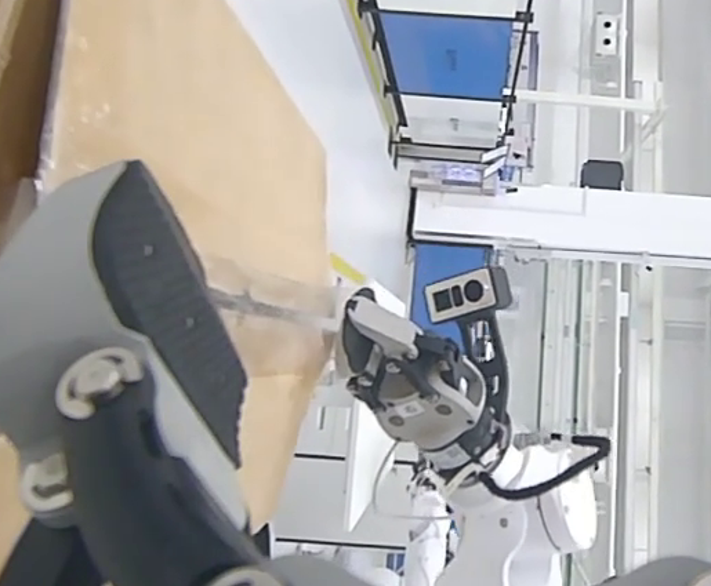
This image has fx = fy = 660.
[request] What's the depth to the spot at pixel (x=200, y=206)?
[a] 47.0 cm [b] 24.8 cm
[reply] [b] 24.8 cm
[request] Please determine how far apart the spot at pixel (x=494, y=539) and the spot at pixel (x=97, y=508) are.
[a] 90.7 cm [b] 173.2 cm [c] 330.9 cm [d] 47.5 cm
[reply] [d] 47.5 cm
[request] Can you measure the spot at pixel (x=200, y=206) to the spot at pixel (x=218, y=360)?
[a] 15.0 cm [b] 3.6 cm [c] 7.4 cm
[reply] [a] 15.0 cm
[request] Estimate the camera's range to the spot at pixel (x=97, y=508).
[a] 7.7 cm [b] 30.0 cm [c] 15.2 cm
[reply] [a] 7.7 cm
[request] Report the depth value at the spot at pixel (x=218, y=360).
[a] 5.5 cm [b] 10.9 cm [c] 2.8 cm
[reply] [b] 10.9 cm
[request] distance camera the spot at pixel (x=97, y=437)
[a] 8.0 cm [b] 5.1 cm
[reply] [a] 8.0 cm
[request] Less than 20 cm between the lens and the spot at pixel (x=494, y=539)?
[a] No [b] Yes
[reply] [a] No
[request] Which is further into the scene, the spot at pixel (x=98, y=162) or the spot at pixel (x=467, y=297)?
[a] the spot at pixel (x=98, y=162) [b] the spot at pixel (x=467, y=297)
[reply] [b] the spot at pixel (x=467, y=297)
